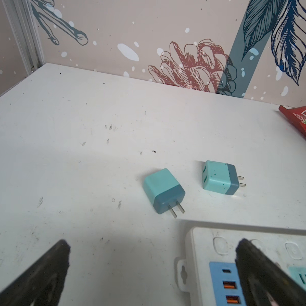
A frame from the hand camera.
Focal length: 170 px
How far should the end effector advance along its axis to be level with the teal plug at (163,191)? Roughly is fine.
11 cm
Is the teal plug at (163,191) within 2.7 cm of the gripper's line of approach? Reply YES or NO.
NO
